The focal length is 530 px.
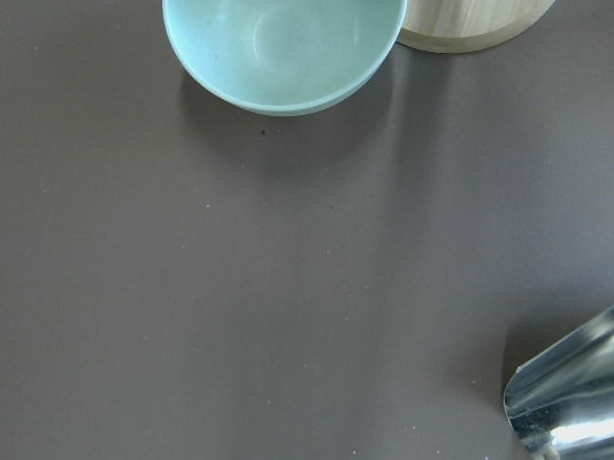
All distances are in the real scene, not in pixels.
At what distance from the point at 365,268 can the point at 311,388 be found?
7.8 centimetres

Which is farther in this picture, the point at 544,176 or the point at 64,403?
the point at 64,403

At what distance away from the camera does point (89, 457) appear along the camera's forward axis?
1.087 feet

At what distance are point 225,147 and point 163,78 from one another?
64 millimetres

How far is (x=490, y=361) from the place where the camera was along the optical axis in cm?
30.9

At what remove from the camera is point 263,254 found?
0.331m

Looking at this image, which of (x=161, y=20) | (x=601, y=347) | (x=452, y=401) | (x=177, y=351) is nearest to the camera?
(x=601, y=347)

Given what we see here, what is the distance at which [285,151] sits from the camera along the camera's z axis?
0.337 m

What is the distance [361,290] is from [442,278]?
0.049 metres

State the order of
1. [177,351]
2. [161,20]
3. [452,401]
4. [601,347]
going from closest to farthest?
[601,347] < [452,401] < [177,351] < [161,20]

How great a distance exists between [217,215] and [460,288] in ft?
0.511

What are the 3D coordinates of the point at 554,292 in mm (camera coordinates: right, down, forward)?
(145, 37, 309)

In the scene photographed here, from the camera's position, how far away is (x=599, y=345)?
0.281 metres

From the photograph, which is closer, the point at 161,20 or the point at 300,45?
the point at 300,45

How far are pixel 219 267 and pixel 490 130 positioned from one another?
18.8cm

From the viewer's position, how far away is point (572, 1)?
1.067ft

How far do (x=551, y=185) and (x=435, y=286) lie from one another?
0.093 metres

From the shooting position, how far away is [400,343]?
1.038 feet

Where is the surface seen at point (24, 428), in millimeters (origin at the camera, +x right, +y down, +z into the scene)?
(-176, 124, 338)

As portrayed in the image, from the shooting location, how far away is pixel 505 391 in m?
0.302

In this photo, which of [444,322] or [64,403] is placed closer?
[444,322]

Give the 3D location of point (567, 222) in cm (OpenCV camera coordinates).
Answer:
(15.5, -0.4, 31.2)

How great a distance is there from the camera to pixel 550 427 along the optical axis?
292mm
